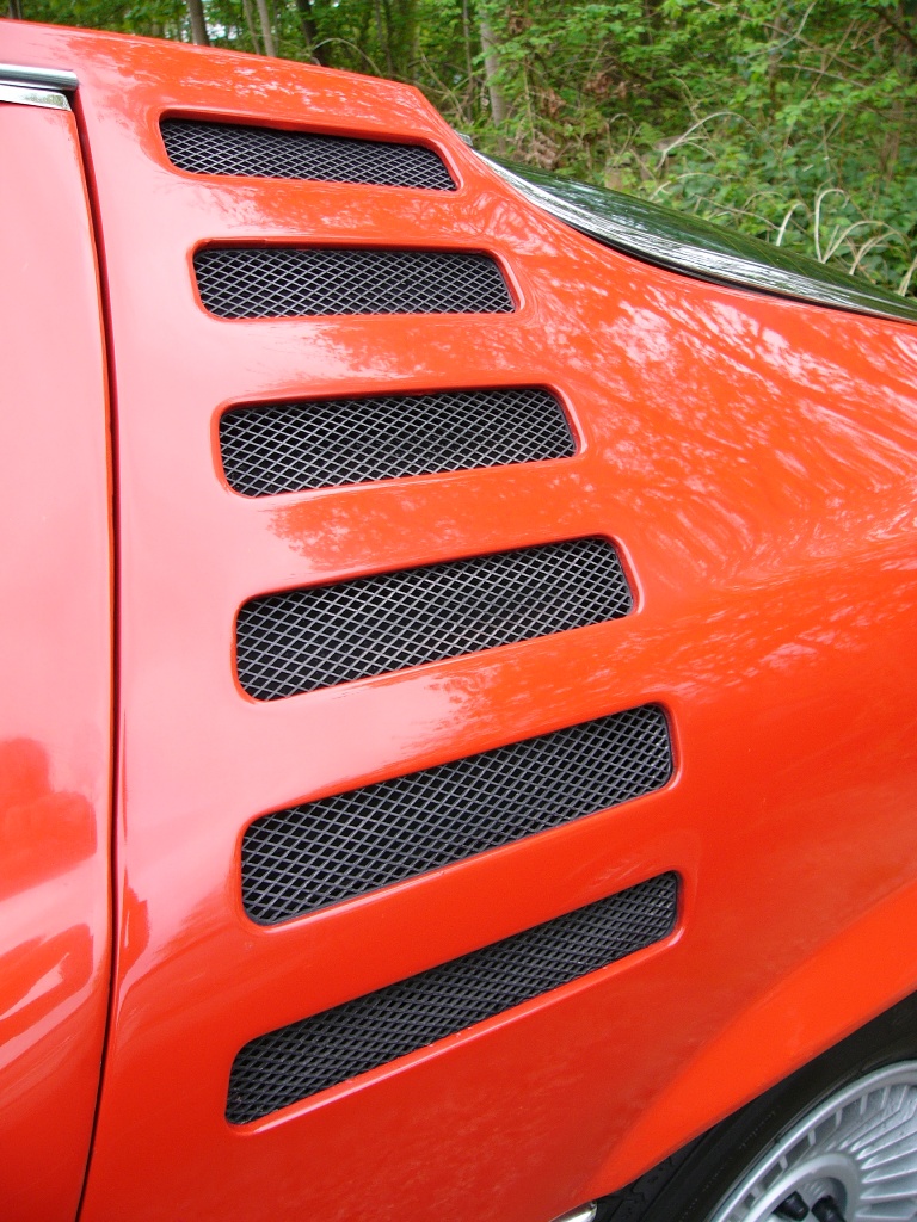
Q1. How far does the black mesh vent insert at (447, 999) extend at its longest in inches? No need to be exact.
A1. Roughly 12 inches.

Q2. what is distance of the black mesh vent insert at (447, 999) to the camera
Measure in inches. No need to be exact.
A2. Estimated at 38 inches.

